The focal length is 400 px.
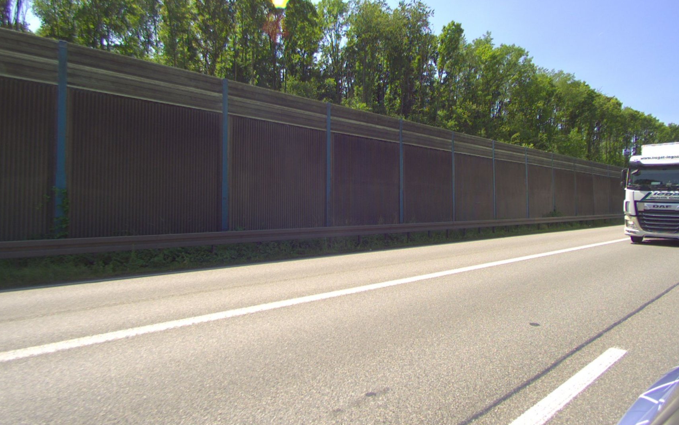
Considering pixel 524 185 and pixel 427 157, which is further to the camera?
pixel 524 185

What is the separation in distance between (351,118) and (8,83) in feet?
33.2

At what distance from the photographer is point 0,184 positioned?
8236 mm

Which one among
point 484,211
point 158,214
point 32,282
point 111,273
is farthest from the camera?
point 484,211

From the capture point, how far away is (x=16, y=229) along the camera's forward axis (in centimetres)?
844

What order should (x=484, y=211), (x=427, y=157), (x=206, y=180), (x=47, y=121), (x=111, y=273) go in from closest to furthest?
(x=111, y=273) < (x=47, y=121) < (x=206, y=180) < (x=427, y=157) < (x=484, y=211)

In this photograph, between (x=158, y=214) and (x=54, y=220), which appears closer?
(x=54, y=220)

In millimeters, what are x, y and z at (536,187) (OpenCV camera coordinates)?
(12481, -1515, 25155)

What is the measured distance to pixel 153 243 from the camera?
9.01 meters

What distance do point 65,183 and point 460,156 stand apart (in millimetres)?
16541

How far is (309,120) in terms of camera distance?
13693 mm

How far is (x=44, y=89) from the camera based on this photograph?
8747 millimetres

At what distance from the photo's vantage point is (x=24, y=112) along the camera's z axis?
8520 mm

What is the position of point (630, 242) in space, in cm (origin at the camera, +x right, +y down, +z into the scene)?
(1141, 113, 1567)

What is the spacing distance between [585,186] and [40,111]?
33.7 metres

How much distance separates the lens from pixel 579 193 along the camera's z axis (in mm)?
29998

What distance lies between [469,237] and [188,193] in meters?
11.5

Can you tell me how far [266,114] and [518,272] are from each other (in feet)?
28.0

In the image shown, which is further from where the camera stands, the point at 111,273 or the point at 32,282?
the point at 111,273

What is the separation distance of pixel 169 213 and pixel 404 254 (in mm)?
6682

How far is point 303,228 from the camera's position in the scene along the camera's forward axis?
530 inches

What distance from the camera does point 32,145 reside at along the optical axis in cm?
861

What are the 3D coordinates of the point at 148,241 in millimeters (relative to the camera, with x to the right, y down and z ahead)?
(-4339, 618, 8938)
